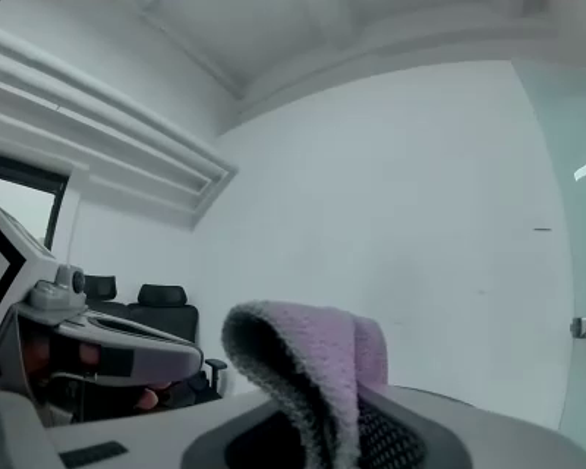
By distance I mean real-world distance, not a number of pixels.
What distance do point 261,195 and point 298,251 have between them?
0.519 metres

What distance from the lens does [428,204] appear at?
0.907 m

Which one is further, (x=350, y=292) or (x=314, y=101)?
(x=314, y=101)

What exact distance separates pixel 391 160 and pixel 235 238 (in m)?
1.109

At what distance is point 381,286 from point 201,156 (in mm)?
1429

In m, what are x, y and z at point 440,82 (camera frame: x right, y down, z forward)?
(0.809, -0.932, 1.030)

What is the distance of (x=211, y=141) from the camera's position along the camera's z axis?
6.847ft

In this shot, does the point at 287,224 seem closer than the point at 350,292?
No

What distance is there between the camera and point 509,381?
19.19 inches

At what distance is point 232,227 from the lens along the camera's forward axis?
5.281 ft

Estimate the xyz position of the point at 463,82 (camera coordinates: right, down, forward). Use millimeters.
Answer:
(918, -921, 947)

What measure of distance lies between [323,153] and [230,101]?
1633mm

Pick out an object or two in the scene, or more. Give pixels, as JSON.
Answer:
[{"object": "cloth", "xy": [321, 415]}]

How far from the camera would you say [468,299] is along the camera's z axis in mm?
697

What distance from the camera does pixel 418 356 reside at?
0.735 m

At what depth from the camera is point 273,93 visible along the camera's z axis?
6.370ft

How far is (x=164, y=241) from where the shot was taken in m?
1.718

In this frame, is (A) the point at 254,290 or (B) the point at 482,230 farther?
(A) the point at 254,290
